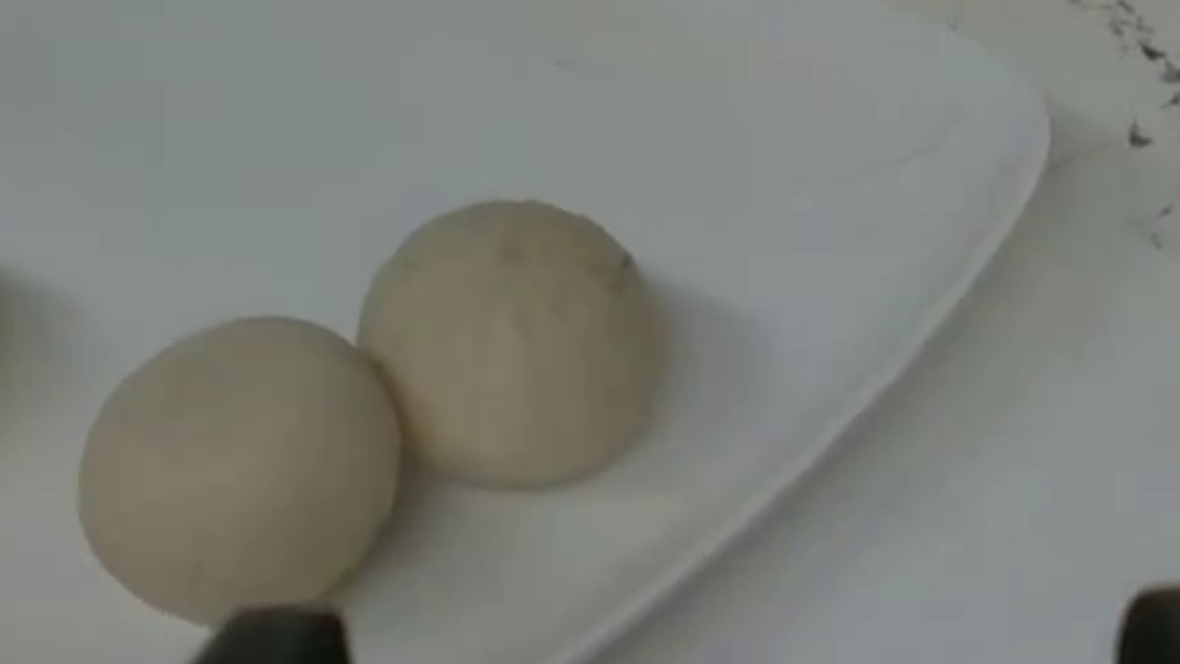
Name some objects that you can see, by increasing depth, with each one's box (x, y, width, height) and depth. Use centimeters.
1. beige round dumpling: [78, 316, 324, 310], 38.2 cm
2. beige round dumpling: [359, 202, 308, 287], 40.0 cm

